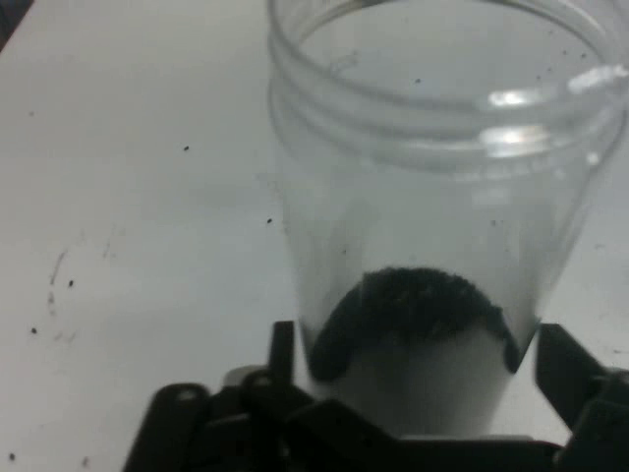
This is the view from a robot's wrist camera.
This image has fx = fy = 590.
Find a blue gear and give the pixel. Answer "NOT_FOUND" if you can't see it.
NOT_FOUND
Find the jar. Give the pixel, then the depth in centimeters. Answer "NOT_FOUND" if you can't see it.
[423, 178], 31.0 cm
